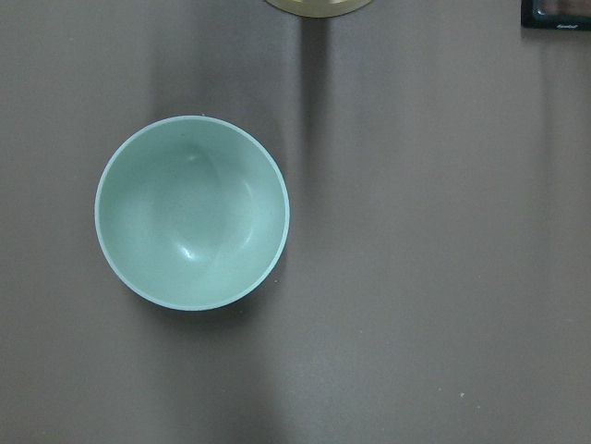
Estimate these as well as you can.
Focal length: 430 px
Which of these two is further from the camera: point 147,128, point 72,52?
point 72,52
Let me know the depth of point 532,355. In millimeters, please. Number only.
358
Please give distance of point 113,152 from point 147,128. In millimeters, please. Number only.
72
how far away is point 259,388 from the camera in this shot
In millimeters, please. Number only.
355
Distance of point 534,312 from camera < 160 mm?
No.
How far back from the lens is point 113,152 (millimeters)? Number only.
353
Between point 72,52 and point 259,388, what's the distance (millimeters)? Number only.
317
